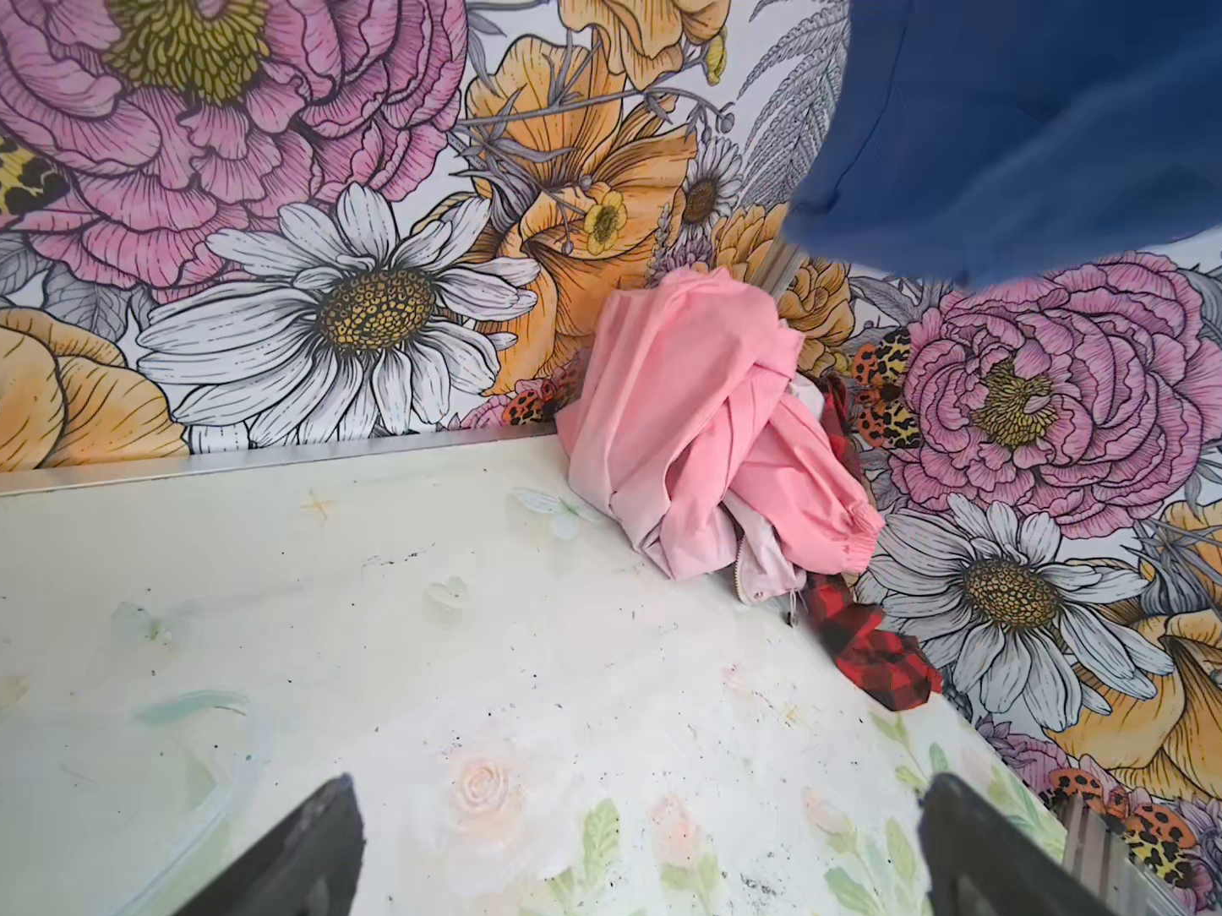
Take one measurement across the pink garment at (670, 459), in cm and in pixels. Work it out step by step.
Actual size: about 26.9 cm
Endpoints: (583, 498), (801, 403)
Size in the image = sqrt((801 - 583)^2 + (498 - 403)^2) = 238 px
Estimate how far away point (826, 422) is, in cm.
70.4
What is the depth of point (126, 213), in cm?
36.9
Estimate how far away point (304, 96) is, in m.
0.389
